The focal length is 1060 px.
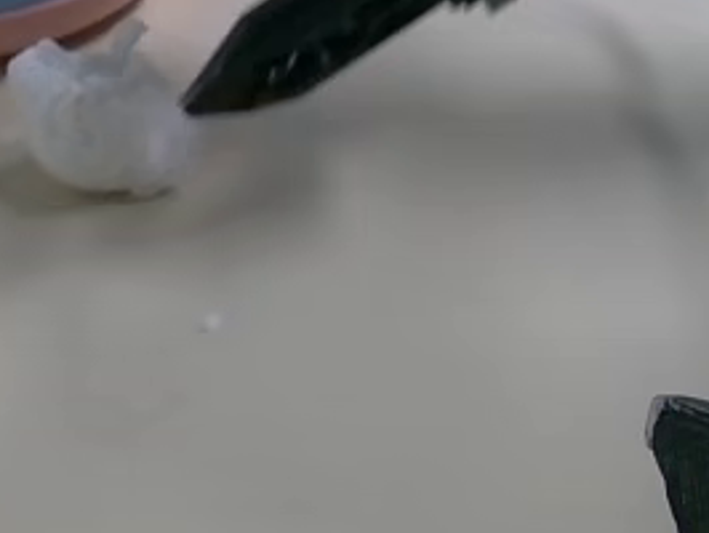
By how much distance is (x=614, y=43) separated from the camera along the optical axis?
1.318 ft

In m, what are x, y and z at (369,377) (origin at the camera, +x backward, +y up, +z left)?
(-0.260, -0.027, -0.003)

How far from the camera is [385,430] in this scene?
0.808 ft

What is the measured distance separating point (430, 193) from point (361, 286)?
0.049 m

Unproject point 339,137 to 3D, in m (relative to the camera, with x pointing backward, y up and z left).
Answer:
(-0.347, 0.041, 0.006)

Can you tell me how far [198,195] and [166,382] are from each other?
0.082 m

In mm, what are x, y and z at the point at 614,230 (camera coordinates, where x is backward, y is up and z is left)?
(-315, 10, -72)

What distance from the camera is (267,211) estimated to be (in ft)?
1.027

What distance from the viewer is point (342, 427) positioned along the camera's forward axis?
0.808ft

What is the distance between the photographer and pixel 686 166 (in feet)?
1.126

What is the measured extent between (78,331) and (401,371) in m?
0.083

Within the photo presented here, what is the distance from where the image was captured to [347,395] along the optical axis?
0.255m

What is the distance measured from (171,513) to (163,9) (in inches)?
9.64

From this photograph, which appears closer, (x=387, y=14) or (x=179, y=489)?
(x=179, y=489)

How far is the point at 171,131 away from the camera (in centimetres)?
31.1

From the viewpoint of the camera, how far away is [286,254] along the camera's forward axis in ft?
0.978

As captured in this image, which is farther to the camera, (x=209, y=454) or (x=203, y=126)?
(x=203, y=126)

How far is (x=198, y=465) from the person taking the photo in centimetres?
23.4

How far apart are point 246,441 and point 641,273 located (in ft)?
0.402

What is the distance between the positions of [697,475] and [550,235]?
0.214 meters
